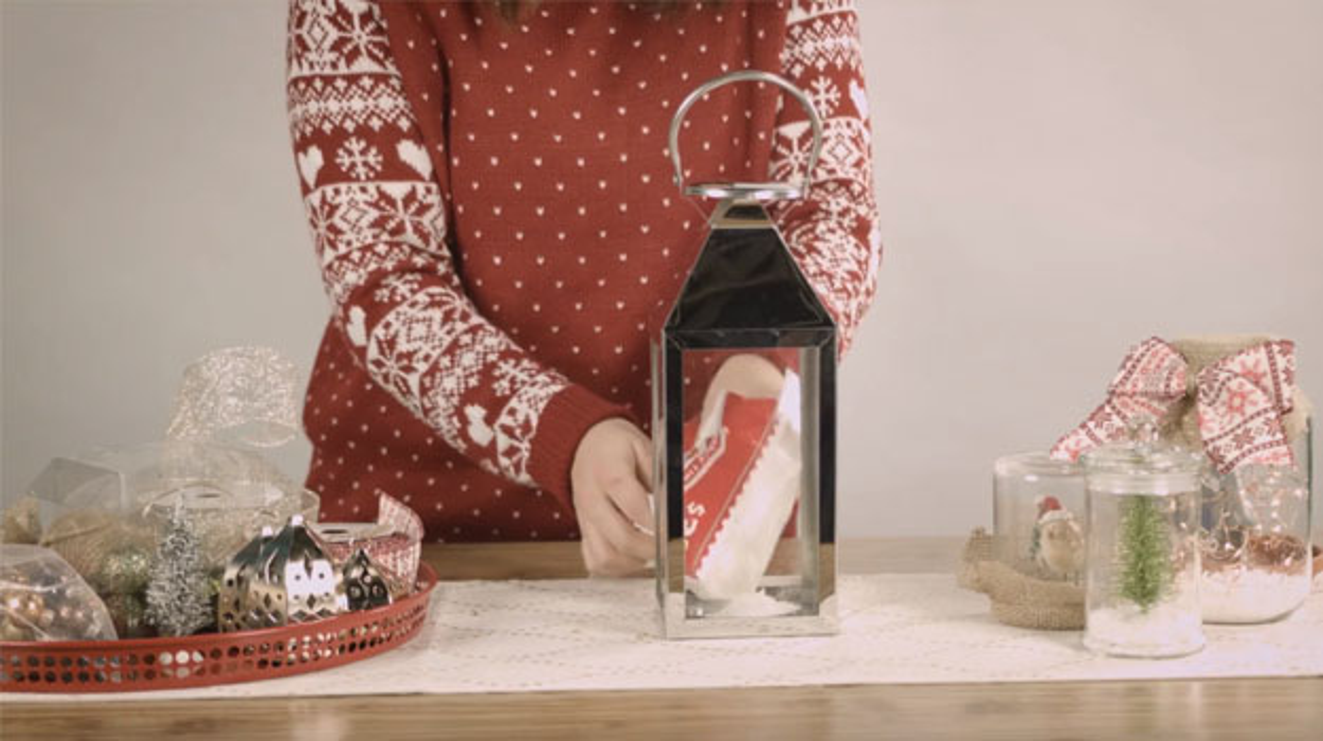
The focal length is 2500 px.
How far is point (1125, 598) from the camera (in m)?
1.863
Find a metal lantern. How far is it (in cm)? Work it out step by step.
Pixel: (750, 422)
Endpoints: (746, 70), (746, 634)
Size in the image = 634 - 70 = 564 px
Physical size ≈ 42.9 cm
Distance from the camera = focal length · physical size / size in the image = 2500 · 42.9 / 564 = 190.2 cm
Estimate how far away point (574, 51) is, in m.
2.613
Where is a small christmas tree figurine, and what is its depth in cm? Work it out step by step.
Pixel: (178, 583)
Endpoints: (178, 634), (180, 511)
Size in the image = √((180 - 178)² + (634 - 511)²) = 123 px
Physical size ≈ 9.1 cm
Distance from the camera = focal length · physical size / size in the image = 2500 · 9.1 / 123 = 185.0 cm
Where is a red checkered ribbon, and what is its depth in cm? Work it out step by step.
Pixel: (1220, 399)
Endpoints: (1053, 447), (1292, 399)
Size in the image = √((1292 - 1053)² + (447 - 399)²) = 244 px
Physical size ≈ 19.3 cm
Distance from the camera = focal length · physical size / size in the image = 2500 · 19.3 / 244 = 197.7 cm
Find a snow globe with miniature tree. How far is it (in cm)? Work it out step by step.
Pixel: (1144, 547)
Endpoints: (1142, 420), (1144, 657)
Size in the image = √((1144 - 1142)² + (657 - 420)²) = 237 px
Physical size ≈ 17.7 cm
Distance from the camera = focal length · physical size / size in the image = 2500 · 17.7 / 237 = 186.7 cm
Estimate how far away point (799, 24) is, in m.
2.584
